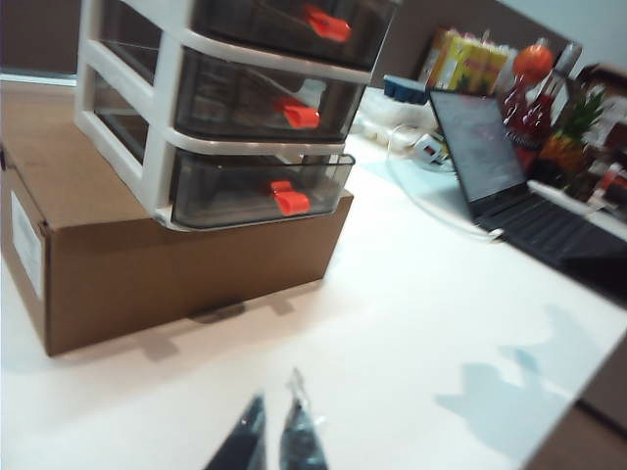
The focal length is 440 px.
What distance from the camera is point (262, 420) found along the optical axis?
0.889 ft

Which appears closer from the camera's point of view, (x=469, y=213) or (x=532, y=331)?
(x=532, y=331)

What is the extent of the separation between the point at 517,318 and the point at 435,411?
20.0 centimetres

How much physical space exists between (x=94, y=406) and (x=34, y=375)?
0.04m

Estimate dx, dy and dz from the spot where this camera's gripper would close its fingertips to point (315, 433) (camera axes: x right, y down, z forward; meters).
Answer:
(0.006, 0.084, 0.180)

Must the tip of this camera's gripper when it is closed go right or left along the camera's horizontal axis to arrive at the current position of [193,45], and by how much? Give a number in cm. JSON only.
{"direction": "left", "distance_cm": 5.2}

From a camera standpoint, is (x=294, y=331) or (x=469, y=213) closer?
(x=294, y=331)

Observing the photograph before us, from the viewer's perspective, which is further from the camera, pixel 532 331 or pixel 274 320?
pixel 532 331

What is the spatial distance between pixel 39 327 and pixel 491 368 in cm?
34.1

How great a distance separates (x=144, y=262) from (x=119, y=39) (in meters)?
0.15

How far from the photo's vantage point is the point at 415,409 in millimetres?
317

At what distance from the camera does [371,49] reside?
0.29 m

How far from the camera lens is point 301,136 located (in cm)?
29.0

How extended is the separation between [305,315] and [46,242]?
200mm

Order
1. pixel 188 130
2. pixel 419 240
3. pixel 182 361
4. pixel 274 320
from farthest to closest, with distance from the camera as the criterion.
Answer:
pixel 419 240 > pixel 274 320 > pixel 182 361 > pixel 188 130

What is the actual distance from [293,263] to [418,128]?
0.60 metres

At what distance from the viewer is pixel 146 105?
24.8cm

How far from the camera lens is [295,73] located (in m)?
0.26

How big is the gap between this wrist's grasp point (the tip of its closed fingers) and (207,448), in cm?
17.9

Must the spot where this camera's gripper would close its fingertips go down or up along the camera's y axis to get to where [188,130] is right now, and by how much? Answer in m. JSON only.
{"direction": "up", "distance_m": 0.094}

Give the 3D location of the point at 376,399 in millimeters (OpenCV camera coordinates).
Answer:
(39, 116, 314)

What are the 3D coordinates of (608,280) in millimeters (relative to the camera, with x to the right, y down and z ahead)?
(194, 30, 302)

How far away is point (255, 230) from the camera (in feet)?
1.07

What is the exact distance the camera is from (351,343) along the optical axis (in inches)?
14.08

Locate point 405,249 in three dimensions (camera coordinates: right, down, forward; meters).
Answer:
(0.100, 0.016, 0.531)

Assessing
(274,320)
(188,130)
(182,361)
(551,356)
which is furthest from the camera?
(551,356)

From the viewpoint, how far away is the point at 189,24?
0.685ft
